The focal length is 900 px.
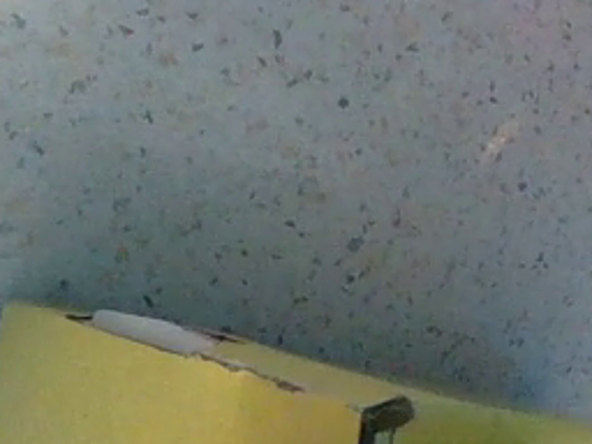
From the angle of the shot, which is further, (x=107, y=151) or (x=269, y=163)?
(x=269, y=163)

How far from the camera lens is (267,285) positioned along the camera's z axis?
0.231 meters

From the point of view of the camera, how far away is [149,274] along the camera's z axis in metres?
0.213

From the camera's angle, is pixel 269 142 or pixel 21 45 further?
pixel 269 142

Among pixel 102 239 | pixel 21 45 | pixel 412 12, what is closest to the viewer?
pixel 21 45

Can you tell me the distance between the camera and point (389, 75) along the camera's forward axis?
0.767ft

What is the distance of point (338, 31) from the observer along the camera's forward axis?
22.2 cm

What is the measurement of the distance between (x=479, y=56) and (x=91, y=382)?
0.152m

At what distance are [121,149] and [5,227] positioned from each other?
29mm

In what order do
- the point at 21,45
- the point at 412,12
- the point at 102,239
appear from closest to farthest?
1. the point at 21,45
2. the point at 102,239
3. the point at 412,12

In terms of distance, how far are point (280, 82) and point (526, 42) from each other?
0.271ft

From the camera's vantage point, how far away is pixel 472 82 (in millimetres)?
249

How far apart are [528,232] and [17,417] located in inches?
6.60

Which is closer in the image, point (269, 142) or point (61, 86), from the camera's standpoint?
point (61, 86)

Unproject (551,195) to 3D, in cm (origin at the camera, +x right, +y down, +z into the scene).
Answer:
(8.1, -0.8, 27.9)

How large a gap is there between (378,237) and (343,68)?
49mm

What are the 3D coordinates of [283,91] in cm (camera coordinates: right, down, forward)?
(-0.3, -3.2, 21.8)

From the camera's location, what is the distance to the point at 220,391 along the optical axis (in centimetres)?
10.4

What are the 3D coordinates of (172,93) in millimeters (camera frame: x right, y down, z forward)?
(-27, -29, 203)

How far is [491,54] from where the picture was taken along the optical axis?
250 mm

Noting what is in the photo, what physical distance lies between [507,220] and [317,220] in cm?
7.0

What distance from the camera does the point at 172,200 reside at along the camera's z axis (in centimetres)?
21.1

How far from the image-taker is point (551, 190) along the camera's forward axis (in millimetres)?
279
